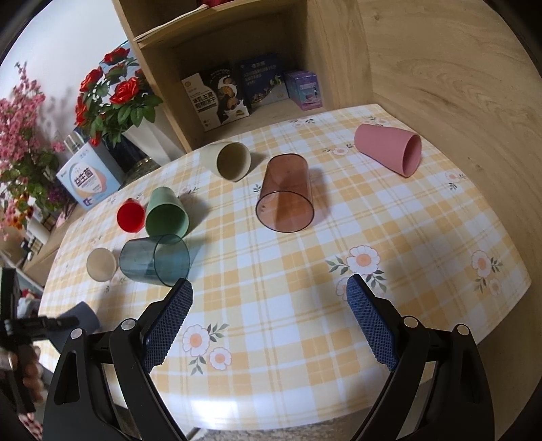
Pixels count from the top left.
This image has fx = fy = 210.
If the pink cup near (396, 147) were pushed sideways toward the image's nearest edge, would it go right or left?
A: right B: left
A: right
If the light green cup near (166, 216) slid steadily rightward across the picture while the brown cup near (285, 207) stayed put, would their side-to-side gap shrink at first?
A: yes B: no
A: yes
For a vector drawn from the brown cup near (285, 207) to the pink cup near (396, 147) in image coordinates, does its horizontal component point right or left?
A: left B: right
B: right
